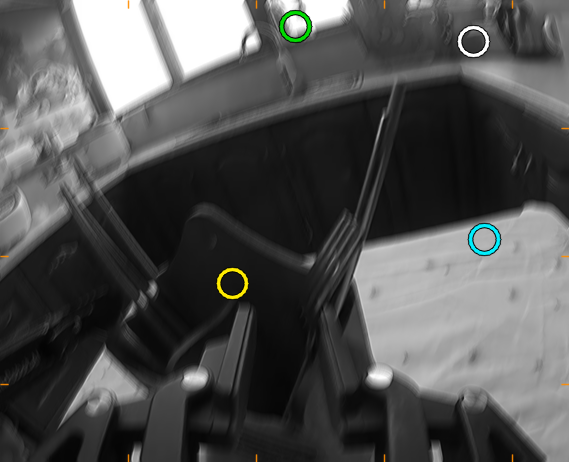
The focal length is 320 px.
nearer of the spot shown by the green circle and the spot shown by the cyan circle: the spot shown by the cyan circle
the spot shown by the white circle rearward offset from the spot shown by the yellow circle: 36.2 in
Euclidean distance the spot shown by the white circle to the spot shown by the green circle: 33.2 in
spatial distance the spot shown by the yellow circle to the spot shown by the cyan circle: 11.1 in
